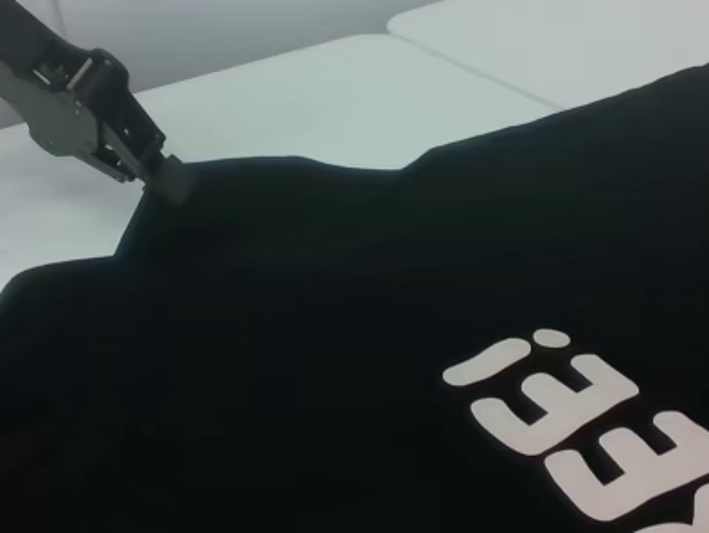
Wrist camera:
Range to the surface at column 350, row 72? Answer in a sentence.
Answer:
Its depth is about 71.2 cm.
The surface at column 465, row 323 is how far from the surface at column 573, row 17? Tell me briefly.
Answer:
About 38.4 cm apart.
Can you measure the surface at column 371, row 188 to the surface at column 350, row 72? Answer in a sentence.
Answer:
I get 18.6 cm.
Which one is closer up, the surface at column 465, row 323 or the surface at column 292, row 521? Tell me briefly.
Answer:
The surface at column 292, row 521, I think.
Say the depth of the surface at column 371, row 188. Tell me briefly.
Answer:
About 54.7 cm.
